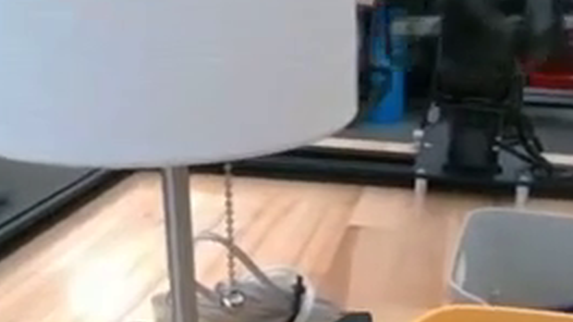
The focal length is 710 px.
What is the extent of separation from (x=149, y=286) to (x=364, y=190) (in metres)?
0.293

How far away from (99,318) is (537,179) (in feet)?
1.515

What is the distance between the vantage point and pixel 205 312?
0.402 m

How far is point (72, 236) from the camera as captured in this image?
0.652 metres

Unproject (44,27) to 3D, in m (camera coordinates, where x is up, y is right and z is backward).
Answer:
(0.041, -0.073, -0.243)

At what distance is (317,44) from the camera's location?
0.883 feet

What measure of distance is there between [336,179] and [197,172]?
0.156m

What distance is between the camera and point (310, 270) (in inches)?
22.46

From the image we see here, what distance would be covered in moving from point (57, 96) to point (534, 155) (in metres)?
0.618

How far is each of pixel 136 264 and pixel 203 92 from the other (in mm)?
366

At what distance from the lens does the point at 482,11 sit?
0.521 metres

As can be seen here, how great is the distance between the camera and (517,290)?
46.4 cm

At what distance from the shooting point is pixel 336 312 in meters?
0.454

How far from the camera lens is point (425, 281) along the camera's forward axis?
54.7cm

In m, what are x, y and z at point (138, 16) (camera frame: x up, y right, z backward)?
(0.045, -0.045, -0.242)

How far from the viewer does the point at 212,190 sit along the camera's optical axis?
2.516 ft

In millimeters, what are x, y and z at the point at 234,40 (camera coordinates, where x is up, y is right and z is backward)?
(40, -16, -250)

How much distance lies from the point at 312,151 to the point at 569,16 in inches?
14.18
